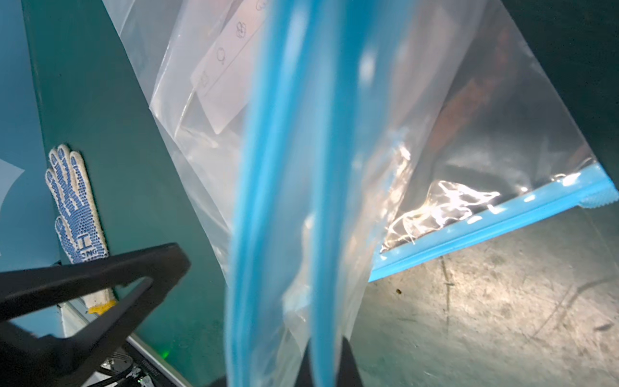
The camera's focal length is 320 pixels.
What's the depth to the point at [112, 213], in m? 0.414 meters, roughly.
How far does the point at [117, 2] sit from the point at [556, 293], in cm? It comes to 39.8 centimeters.
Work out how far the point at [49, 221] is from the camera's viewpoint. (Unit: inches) The point at [49, 221] sits about 23.2 inches away.
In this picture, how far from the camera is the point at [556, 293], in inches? The camera is 5.8 inches from the point at [556, 293].
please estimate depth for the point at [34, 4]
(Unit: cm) I'd say 43.1 centimeters.
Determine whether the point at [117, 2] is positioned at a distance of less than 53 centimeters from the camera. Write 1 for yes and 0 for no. 1
